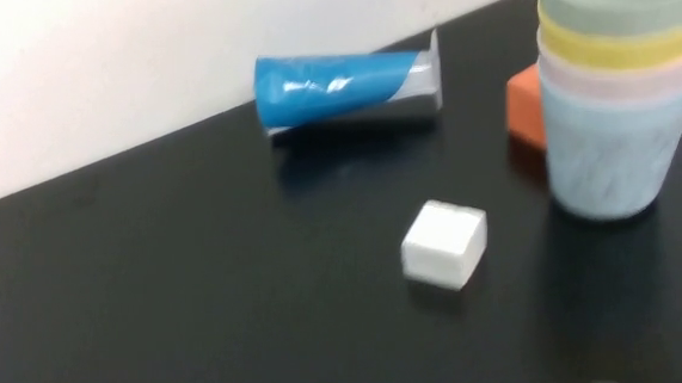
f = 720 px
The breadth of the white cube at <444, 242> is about 1.8 inches.
